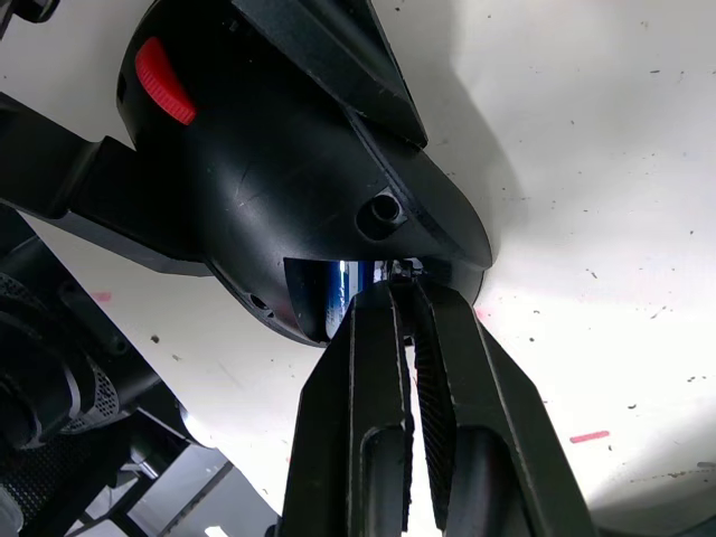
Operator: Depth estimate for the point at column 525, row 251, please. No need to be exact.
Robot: around 11 cm
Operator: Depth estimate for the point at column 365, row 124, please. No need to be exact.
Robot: around 8 cm
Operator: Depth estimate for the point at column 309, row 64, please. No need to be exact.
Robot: around 7 cm
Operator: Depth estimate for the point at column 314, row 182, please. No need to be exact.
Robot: around 9 cm
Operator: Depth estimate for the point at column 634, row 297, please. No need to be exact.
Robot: around 11 cm
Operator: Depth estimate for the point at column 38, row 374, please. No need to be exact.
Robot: around 22 cm
